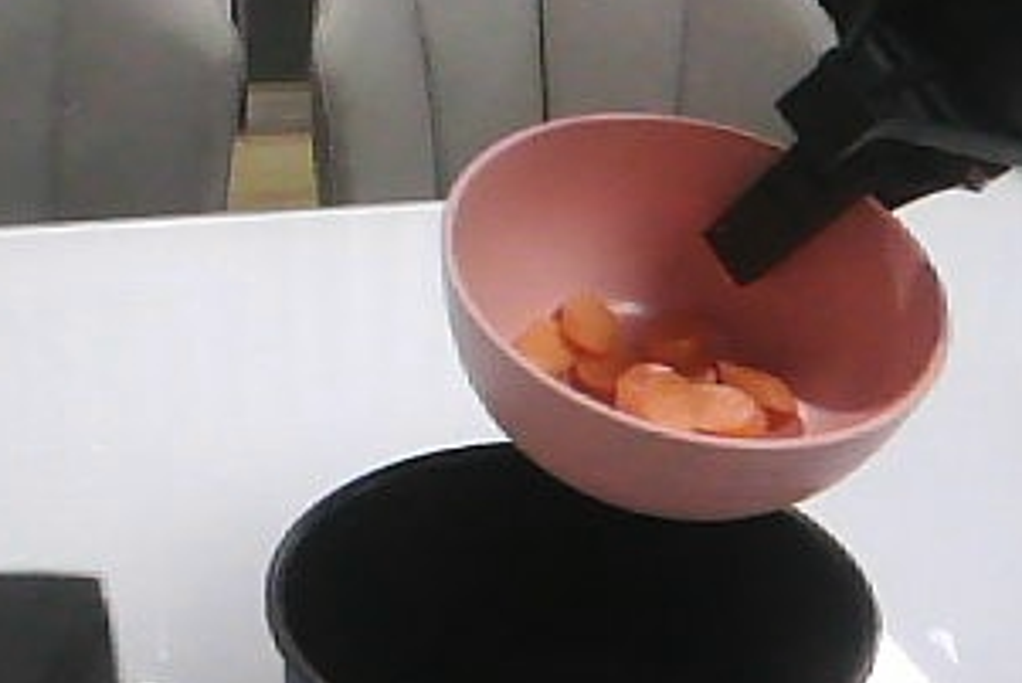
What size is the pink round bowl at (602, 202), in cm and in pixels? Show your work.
Real size ≈ 12.5 cm
Edge pixels: (453, 317), (945, 317)
Size in pixels = 945 - 453 = 492 px
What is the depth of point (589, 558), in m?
0.545
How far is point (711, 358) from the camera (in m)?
0.470
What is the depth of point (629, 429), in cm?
37.5
